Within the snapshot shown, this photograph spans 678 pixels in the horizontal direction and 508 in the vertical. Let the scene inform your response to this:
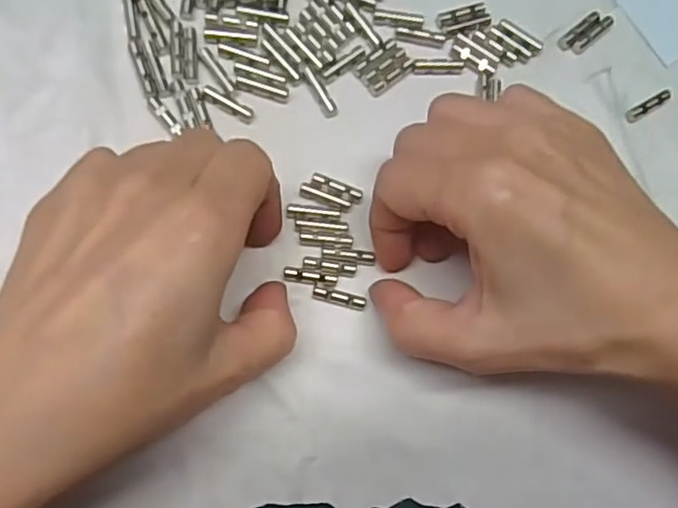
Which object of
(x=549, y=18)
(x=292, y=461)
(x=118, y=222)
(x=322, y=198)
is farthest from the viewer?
(x=549, y=18)

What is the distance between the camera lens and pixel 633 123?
0.868ft

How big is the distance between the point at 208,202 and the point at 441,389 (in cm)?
11.5

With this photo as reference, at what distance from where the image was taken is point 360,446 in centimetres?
21.9

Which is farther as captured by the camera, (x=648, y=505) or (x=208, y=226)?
(x=648, y=505)

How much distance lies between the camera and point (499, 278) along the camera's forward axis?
18.1 cm

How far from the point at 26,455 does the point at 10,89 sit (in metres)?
0.145

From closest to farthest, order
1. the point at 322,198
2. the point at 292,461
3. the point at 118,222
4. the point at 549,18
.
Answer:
1. the point at 118,222
2. the point at 292,461
3. the point at 322,198
4. the point at 549,18

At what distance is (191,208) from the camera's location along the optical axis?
0.539ft

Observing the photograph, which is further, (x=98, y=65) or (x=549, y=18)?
(x=549, y=18)

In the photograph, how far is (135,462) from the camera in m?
0.200

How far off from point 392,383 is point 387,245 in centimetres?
5.2

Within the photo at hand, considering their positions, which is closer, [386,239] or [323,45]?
[386,239]

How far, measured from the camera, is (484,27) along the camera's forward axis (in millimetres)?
260

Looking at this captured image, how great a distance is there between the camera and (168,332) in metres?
0.156

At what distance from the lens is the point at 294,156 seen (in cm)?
24.2

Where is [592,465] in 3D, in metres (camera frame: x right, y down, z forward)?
(0.100, 0.084, 0.229)

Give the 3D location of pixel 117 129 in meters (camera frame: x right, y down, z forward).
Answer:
(-0.081, -0.044, 0.229)

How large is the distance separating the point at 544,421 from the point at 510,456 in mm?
19

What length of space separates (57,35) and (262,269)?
11.4 cm

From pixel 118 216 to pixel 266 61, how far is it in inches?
4.22

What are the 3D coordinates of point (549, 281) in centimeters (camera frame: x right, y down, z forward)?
(6.1, 0.9, 17.7)

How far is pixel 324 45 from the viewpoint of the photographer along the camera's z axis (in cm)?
24.8
